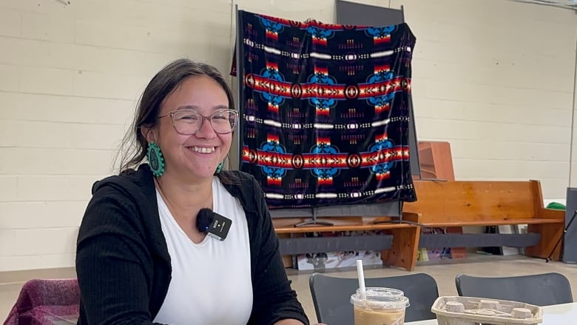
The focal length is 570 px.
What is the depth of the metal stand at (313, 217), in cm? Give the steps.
Opposite edges: (295, 225), (334, 224)
True size ~ 35.8 cm
Size in pixels = sqrt((334 - 295)**2 + (225 - 224)**2) = 39 px
Depth = focal length * true size / size in pixels = 570 * 35.8 / 39 = 523.2 cm
